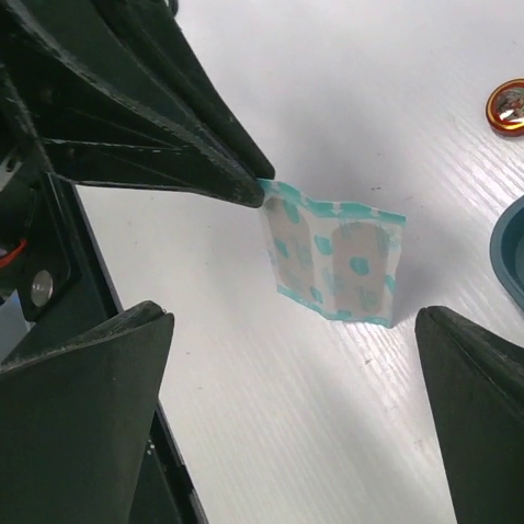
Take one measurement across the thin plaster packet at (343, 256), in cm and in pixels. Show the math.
Actual span ≈ 5.7 cm
Endpoints: (268, 245), (397, 264)
Apparent span = √((397 − 268)² + (264 − 245)²) = 130 px
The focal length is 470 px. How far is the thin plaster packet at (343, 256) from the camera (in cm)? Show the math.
Distance = focal length × actual span ÷ apparent span = 470 × 5.7 ÷ 130 = 20.6 cm
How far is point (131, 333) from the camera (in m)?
0.115
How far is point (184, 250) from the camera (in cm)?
32.1
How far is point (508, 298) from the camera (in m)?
0.209
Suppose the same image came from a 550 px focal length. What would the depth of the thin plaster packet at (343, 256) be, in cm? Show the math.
Distance = focal length × actual span ÷ apparent span = 550 × 5.7 ÷ 130 = 24.1 cm
